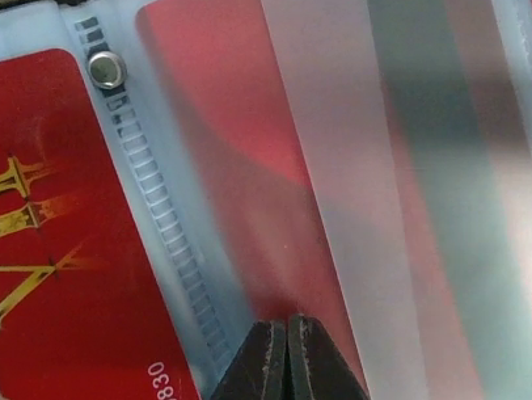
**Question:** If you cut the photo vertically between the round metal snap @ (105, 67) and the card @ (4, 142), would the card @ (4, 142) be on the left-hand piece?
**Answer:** yes

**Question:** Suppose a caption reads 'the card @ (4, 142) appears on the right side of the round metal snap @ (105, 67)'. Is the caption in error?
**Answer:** yes

